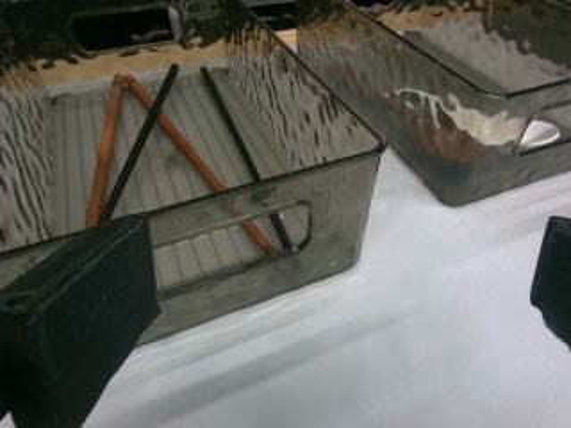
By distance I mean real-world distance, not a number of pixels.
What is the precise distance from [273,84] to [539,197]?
19.0 cm

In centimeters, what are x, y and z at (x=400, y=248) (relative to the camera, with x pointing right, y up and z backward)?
(6.5, -2.0, -21.5)

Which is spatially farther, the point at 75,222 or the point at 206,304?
the point at 75,222

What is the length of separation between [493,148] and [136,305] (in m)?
0.201

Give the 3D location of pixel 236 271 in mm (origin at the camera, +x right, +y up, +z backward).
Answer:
(-21, -25, -167)

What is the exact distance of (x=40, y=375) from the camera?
0.058m

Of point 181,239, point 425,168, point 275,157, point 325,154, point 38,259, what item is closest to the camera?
point 38,259

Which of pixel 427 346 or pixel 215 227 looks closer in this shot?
pixel 215 227

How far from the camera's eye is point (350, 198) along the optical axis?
164 millimetres

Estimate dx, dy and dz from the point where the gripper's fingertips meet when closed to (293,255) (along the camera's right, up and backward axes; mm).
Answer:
(-12, -11, -62)

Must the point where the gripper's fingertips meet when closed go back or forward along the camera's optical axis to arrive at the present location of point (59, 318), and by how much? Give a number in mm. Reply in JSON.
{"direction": "back", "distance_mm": 52}

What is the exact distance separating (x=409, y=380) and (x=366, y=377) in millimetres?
18

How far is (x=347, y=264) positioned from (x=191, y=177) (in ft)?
0.394

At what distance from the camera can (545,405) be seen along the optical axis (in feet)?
0.505

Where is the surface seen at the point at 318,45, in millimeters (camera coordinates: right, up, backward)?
(30, 151, -345)

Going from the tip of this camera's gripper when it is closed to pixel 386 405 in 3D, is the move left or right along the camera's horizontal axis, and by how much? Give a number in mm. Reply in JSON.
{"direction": "right", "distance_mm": 25}

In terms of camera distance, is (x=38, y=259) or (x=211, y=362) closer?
(x=38, y=259)

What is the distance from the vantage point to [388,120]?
0.272m

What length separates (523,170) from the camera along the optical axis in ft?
0.769

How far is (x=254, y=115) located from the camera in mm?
310

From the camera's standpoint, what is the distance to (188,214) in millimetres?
133

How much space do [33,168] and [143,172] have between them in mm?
61

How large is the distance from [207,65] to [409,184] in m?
0.225

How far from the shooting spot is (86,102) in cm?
32.7

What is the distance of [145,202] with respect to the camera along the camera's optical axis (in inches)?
9.52

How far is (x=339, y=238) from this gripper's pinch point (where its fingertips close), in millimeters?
69

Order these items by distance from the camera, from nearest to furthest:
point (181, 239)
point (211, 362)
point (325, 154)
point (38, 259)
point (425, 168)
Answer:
1. point (38, 259)
2. point (181, 239)
3. point (211, 362)
4. point (325, 154)
5. point (425, 168)
